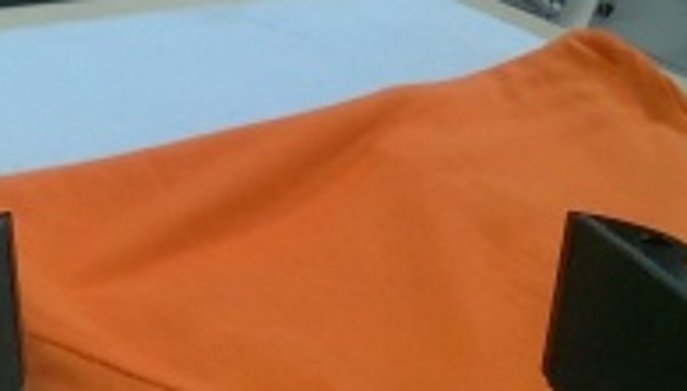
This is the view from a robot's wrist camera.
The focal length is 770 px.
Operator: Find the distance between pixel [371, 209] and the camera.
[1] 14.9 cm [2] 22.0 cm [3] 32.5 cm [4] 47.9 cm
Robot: 3
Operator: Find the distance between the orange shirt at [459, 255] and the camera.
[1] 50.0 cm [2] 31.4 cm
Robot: 2
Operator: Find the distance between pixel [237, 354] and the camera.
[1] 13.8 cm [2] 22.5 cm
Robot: 2
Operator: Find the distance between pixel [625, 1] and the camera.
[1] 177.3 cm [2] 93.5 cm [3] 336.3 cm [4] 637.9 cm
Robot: 3
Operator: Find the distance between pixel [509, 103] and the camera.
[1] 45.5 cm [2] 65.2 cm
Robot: 1
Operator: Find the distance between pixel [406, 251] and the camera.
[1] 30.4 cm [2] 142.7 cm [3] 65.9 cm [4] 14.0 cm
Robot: 1
